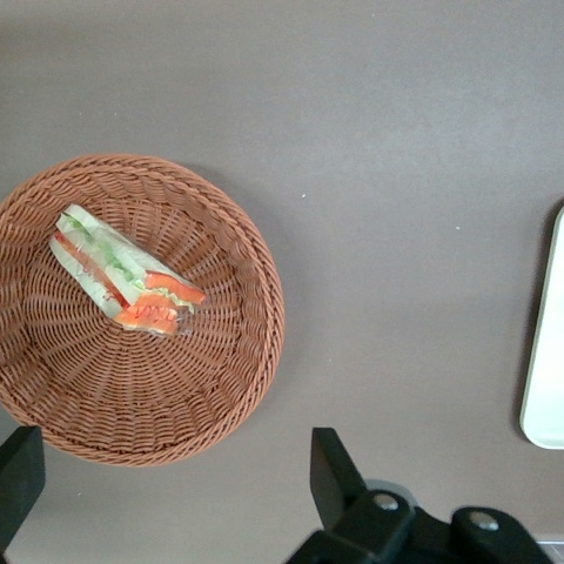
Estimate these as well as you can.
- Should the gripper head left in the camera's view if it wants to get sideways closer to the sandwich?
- yes
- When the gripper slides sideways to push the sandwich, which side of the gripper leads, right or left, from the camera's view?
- left
